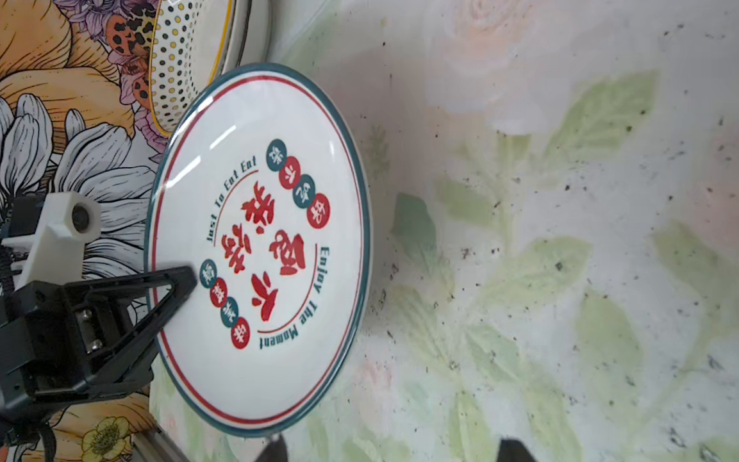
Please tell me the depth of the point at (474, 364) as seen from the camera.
It's 0.225 metres away.

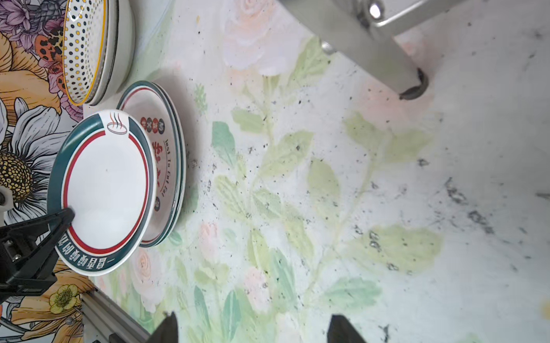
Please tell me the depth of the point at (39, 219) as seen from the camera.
It's 0.293 metres away.

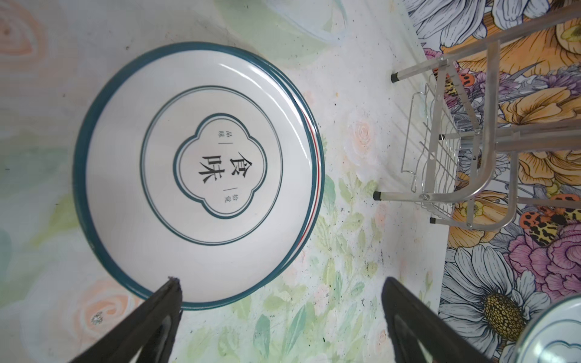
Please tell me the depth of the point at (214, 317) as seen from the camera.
It's 0.195 metres away.

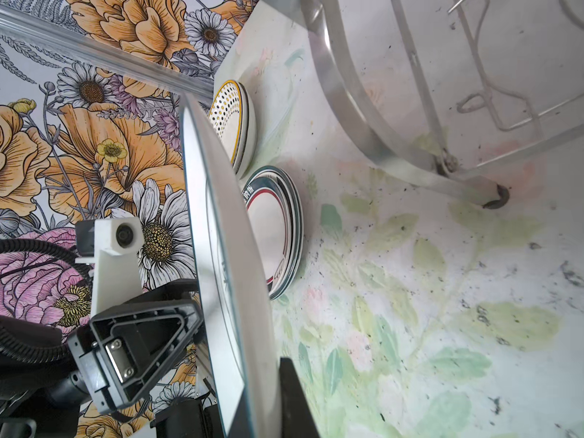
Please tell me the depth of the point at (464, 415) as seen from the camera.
It's 0.187 metres away.

